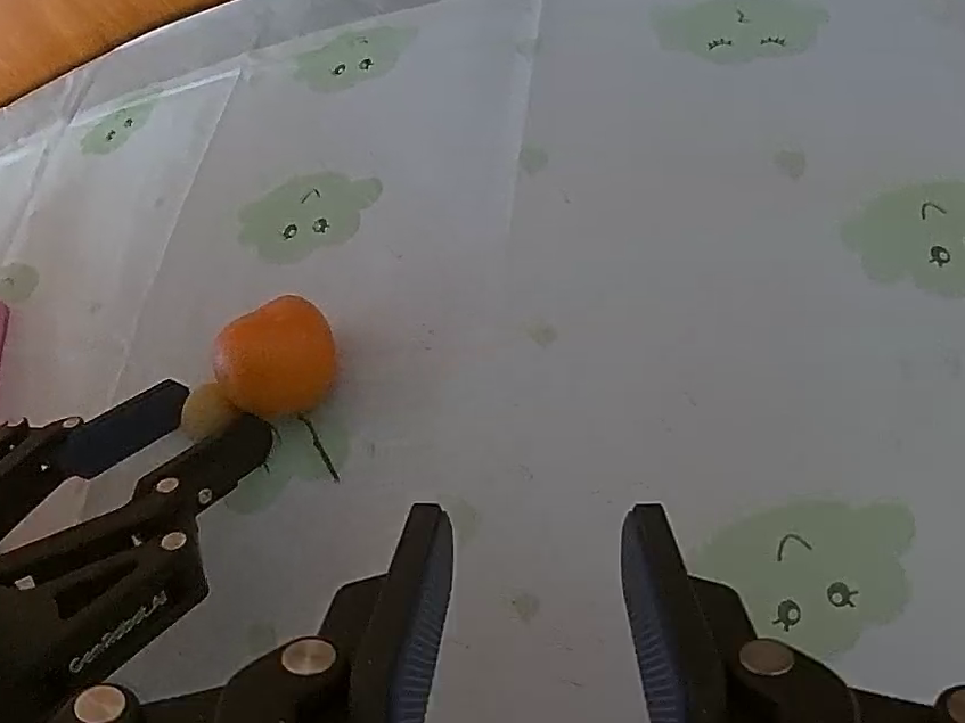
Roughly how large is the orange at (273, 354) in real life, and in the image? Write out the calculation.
Physical span: about 3.6 cm
Edges: (252, 311), (303, 411)
Apparent span = sqrt((303 - 252)^2 + (411 - 311)^2) = 112 px
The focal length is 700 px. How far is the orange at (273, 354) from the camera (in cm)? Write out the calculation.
Distance from the camera = focal length * physical span / apparent span = 700 * 3.6 / 112 = 22.5 cm
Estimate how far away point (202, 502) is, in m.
0.186
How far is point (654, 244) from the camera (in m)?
0.220
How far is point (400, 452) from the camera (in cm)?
21.1
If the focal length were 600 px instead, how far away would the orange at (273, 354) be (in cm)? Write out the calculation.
Distance from the camera = focal length * physical span / apparent span = 600 * 3.6 / 112 = 19.3 cm
